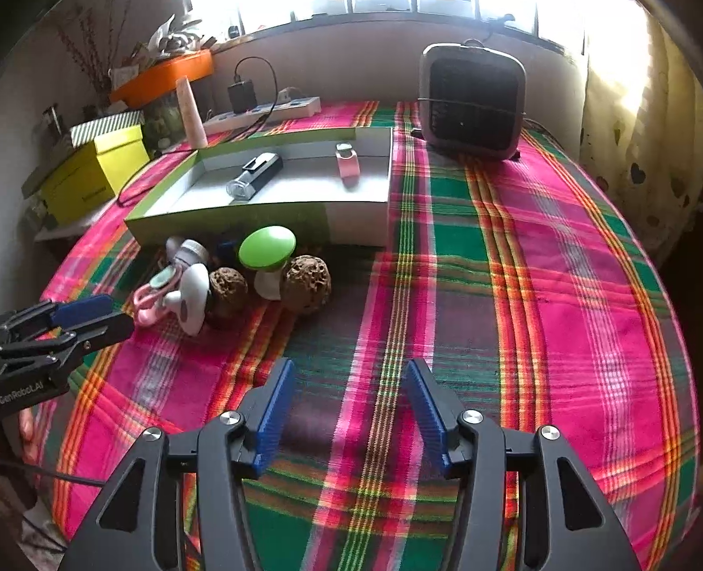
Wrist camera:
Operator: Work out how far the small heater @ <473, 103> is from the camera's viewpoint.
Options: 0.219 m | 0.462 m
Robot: 0.219 m
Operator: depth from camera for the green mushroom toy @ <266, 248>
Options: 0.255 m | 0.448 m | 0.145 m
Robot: 0.145 m
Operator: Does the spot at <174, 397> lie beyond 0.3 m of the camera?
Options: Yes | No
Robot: No
